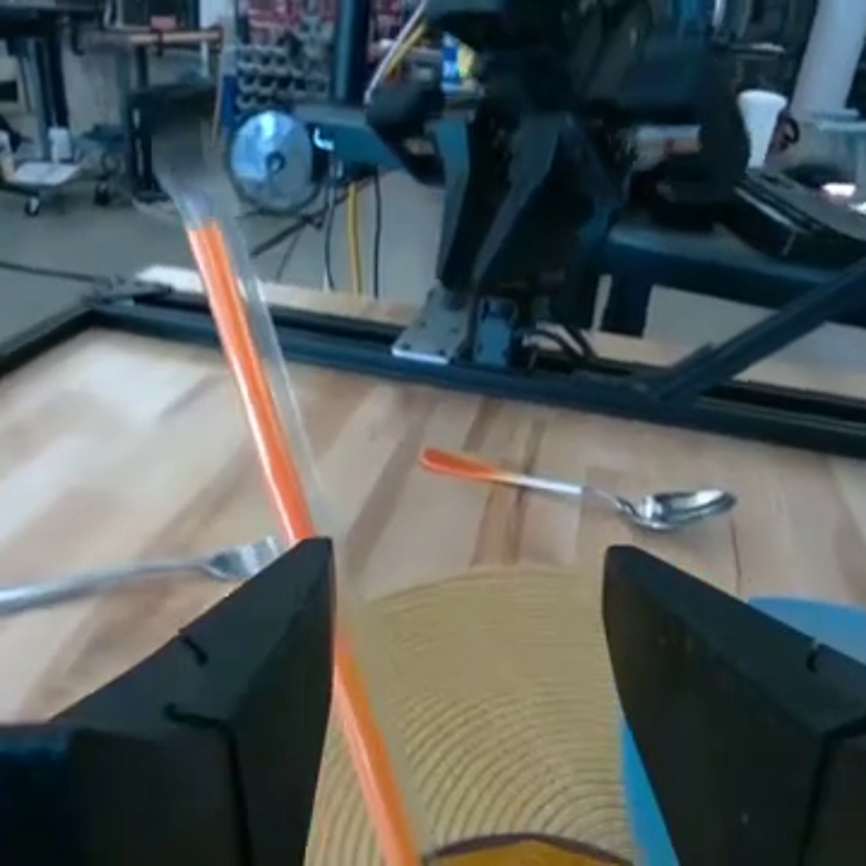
Of the spoon located at 660,513 and the orange straw, the fingertips are closer to the orange straw.
Horizontally, the utensil located at 25,597 is offset from the gripper to the left.
In the pointing direction, the distance still to close between the jaws and the utensil located at 25,597 is 242mm.
